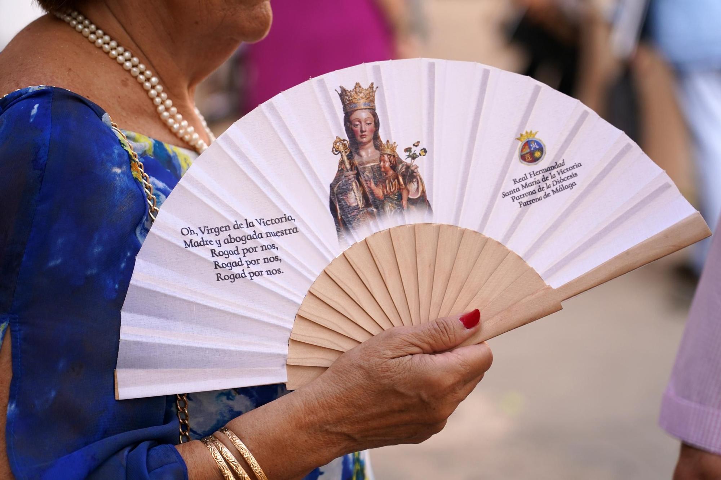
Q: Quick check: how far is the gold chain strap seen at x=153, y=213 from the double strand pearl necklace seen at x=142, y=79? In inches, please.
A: 5.1in
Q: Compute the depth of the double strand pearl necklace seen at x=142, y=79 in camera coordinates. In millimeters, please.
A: 826mm
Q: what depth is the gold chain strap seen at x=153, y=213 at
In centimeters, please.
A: 75.0cm
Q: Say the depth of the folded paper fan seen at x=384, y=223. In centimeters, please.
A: 77.9cm
